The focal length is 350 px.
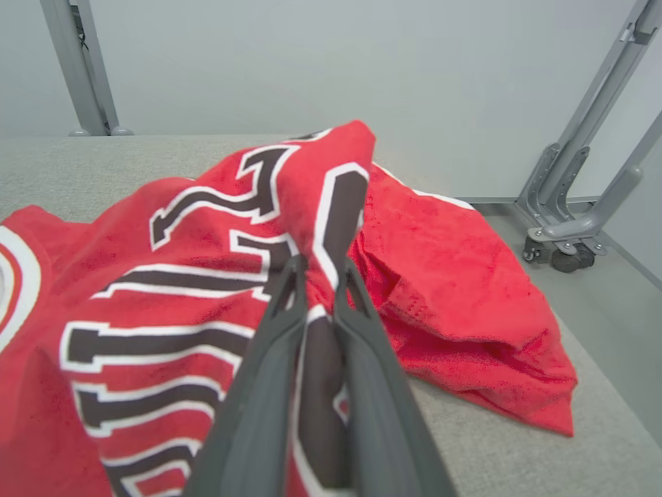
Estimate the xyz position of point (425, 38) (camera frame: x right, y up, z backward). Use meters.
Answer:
(0.174, 0.388, -0.637)

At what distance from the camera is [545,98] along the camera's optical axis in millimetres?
765

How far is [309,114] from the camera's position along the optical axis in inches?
27.02

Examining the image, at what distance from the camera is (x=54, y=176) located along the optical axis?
0.935 ft

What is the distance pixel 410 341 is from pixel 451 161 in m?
0.727

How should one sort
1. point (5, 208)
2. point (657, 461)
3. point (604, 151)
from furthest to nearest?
point (604, 151) > point (5, 208) > point (657, 461)

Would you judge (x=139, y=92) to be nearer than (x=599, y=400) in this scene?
No

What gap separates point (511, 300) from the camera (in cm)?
22.8

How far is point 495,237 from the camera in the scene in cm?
28.9

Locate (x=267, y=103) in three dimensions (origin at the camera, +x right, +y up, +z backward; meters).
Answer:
(-0.121, 0.276, -0.654)

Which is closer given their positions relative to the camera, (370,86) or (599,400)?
(599,400)

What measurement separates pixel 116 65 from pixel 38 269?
21.76 inches

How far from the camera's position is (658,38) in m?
0.715

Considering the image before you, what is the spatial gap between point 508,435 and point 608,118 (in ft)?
3.058

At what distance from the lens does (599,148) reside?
0.870 metres

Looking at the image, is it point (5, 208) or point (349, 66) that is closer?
point (5, 208)

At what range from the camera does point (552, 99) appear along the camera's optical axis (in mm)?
772

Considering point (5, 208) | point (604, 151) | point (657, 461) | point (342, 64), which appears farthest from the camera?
point (604, 151)

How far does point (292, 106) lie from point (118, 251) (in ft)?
1.941

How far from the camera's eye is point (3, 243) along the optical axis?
171 mm

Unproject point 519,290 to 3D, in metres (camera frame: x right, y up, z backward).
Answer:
(0.130, -0.029, -0.243)

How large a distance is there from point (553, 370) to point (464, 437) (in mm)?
63

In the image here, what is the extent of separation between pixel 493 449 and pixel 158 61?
2.231ft
